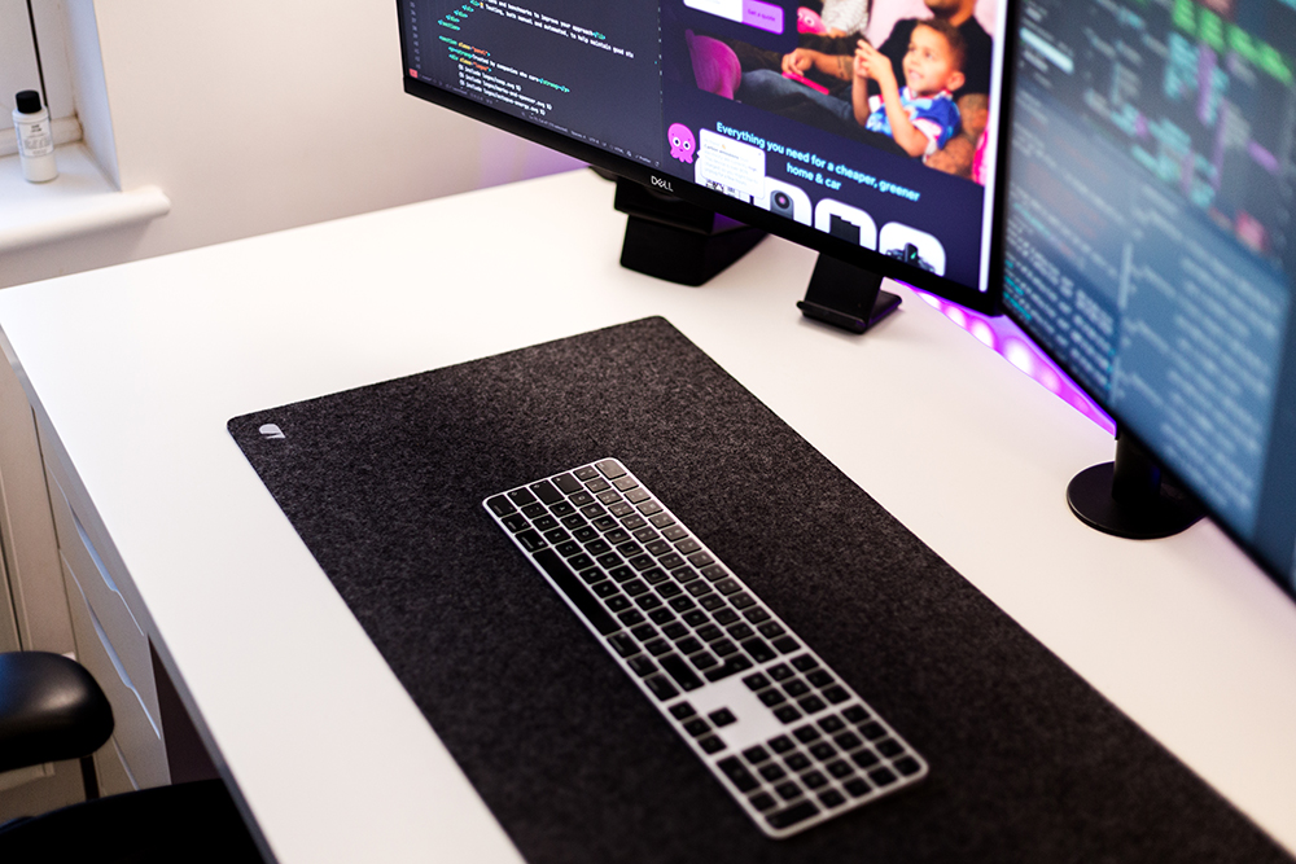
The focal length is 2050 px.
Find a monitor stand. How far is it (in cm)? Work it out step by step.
Pixel: (678, 236)
Edge pixels: (613, 205), (744, 254)
Span in pixels = √((744 - 613)² + (254 - 205)²) = 140 px
Physical span ≈ 14.3 cm
Depth = focal length × physical span / span in pixels = 2050 × 14.3 / 140 = 209.4 cm
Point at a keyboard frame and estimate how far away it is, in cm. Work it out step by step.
Pixel: (716, 688)
Edge pixels: (517, 486), (863, 805)
Span in pixels = √((863 - 517)² + (805 - 486)²) = 471 px
Physical span ≈ 35.5 cm
Depth = focal length × physical span / span in pixels = 2050 × 35.5 / 471 = 154.5 cm
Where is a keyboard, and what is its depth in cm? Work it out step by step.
Pixel: (705, 649)
Edge pixels: (534, 482), (868, 801)
Span in pixels = √((868 - 534)² + (801 - 482)²) = 462 px
Physical span ≈ 36.3 cm
Depth = focal length × physical span / span in pixels = 2050 × 36.3 / 462 = 161.1 cm
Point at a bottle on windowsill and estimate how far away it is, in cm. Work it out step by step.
Pixel: (34, 137)
Edge pixels: (25, 90), (42, 181)
Span in pixels = √((42 - 25)² + (181 - 90)²) = 93 px
Physical span ≈ 10.6 cm
Depth = focal length × physical span / span in pixels = 2050 × 10.6 / 93 = 233.7 cm
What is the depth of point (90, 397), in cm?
190.3
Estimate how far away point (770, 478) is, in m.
1.81
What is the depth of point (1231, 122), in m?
1.49
